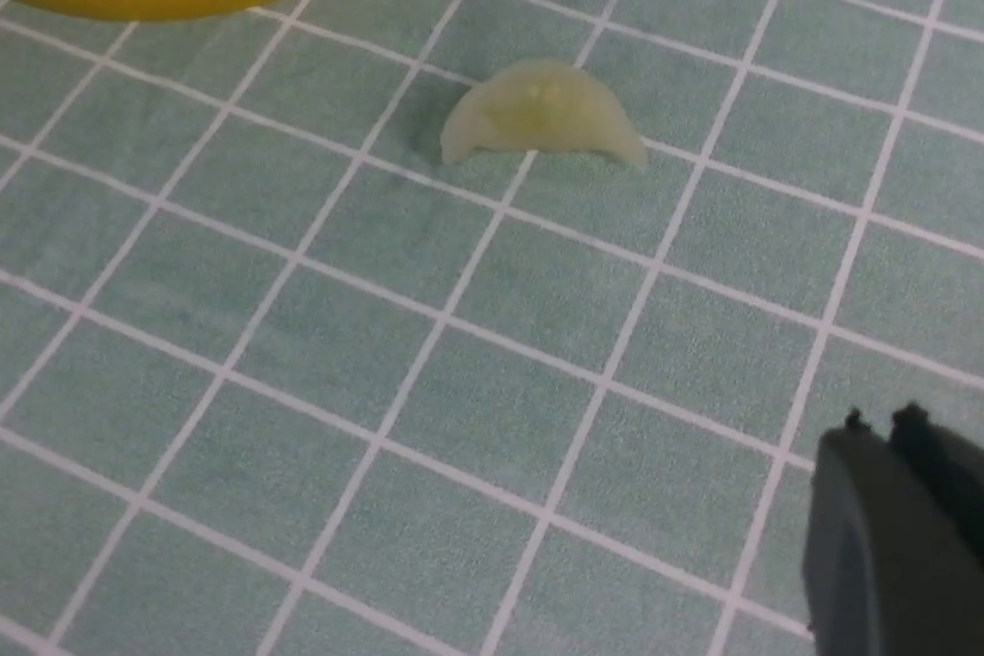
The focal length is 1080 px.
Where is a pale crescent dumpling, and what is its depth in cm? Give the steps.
Location: (543, 109)
Edge pixels: (453, 110), (626, 113)
Span in the image = √((626 - 453)² + (113 - 110)²) = 173 px
True span ≈ 5.1 cm
Distance = focal length · true span / span in the image = 1080 · 5.1 / 173 = 31.8 cm
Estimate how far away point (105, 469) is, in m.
0.288
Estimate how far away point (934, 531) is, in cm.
9.0
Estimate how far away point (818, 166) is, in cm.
32.6
